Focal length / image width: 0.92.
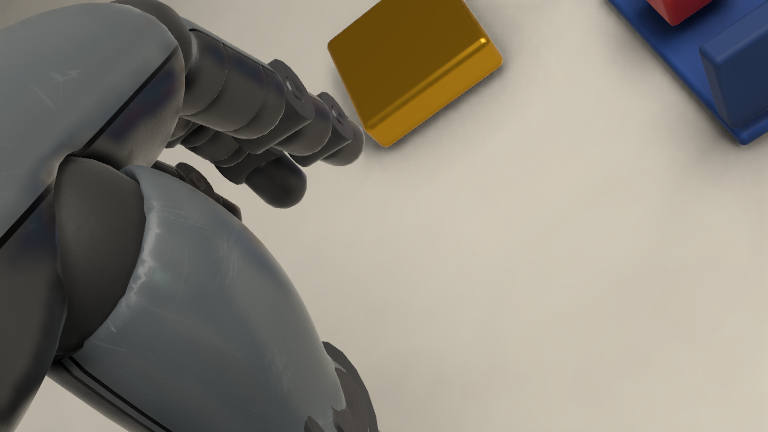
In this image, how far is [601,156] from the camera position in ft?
1.30

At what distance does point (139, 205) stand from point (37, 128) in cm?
1.4

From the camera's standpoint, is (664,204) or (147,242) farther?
(664,204)

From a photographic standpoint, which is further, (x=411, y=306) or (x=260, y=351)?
(x=411, y=306)

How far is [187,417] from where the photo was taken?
3.57 inches

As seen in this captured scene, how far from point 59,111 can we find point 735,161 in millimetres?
346

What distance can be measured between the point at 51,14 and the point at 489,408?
31.4cm

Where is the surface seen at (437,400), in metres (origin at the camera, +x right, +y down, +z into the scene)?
(0.029, 0.101, 0.389)

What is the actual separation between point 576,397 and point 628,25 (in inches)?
8.74

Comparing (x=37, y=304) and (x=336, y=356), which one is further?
(x=336, y=356)

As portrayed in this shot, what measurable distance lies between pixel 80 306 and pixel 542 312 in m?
0.32

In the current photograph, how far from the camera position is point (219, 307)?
8.8cm

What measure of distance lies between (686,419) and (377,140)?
0.25 meters

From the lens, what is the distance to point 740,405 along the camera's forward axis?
31.2cm

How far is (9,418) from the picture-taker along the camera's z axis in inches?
2.68

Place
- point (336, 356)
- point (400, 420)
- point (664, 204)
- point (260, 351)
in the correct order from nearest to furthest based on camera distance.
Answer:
point (260, 351), point (336, 356), point (664, 204), point (400, 420)

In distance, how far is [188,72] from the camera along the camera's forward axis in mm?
136

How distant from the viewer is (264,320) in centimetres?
9.3

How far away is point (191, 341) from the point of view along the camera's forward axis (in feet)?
0.28

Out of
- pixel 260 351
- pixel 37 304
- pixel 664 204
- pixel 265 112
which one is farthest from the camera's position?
pixel 664 204

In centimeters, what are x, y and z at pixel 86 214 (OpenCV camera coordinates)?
(-3.4, 0.0, 8.1)

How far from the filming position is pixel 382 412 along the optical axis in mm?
404

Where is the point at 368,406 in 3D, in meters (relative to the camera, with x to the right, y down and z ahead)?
(-0.003, 0.032, 0.119)
